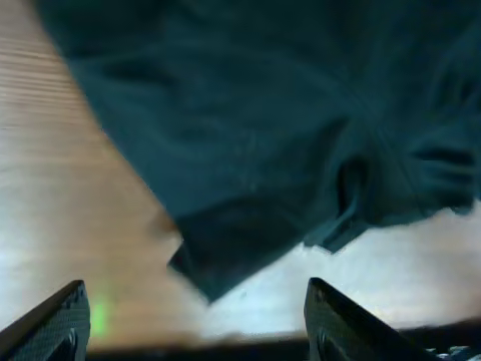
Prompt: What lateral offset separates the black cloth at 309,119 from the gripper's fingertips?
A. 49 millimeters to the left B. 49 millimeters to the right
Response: B

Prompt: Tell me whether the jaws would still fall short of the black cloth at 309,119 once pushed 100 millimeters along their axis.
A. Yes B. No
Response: B

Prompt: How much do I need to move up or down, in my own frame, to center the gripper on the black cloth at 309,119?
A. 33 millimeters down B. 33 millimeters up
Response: B

